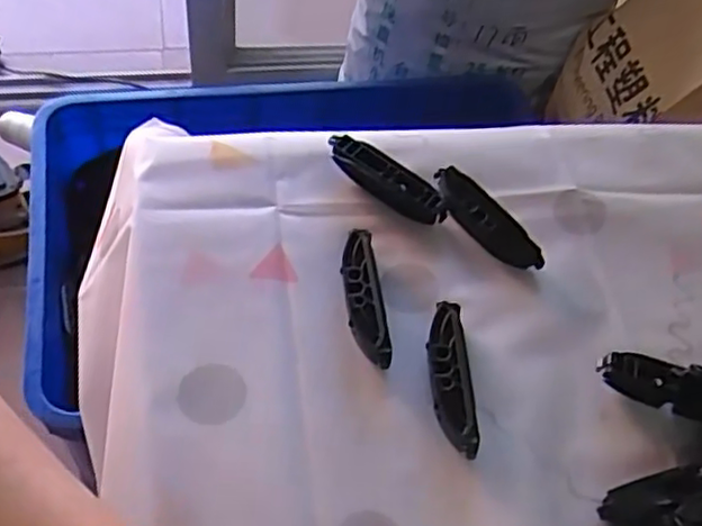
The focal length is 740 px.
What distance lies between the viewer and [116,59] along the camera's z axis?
131.1 cm

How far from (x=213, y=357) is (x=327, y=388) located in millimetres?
59

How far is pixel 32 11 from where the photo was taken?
1.361 metres

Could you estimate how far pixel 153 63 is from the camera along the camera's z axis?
1.312 m

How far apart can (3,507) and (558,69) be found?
0.858m

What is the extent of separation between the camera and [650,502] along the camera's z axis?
1.112ft

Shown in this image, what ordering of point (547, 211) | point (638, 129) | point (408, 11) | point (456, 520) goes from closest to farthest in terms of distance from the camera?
point (456, 520) → point (547, 211) → point (638, 129) → point (408, 11)

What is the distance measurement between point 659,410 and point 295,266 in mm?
205

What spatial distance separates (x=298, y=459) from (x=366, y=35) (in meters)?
0.770

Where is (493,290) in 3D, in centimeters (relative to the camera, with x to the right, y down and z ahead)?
(7.9, 1.5, 41.2)

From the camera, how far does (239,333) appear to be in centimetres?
37.8

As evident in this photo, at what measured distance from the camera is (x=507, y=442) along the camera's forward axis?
14.22 inches

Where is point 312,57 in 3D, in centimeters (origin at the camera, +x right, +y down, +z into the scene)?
(-6.5, -34.1, 122.2)

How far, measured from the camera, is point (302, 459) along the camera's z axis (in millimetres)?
345

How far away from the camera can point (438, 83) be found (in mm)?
967

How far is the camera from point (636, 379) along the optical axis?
0.374 meters

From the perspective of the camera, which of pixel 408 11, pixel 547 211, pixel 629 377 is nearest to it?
pixel 629 377

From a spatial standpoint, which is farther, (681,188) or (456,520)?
(681,188)

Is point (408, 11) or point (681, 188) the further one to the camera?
point (408, 11)

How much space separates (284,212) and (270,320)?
7.2 cm

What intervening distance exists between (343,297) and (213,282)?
0.070m

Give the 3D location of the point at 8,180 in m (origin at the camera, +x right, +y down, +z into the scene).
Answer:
(-0.461, -0.111, 0.987)

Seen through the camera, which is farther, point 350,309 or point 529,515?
point 350,309
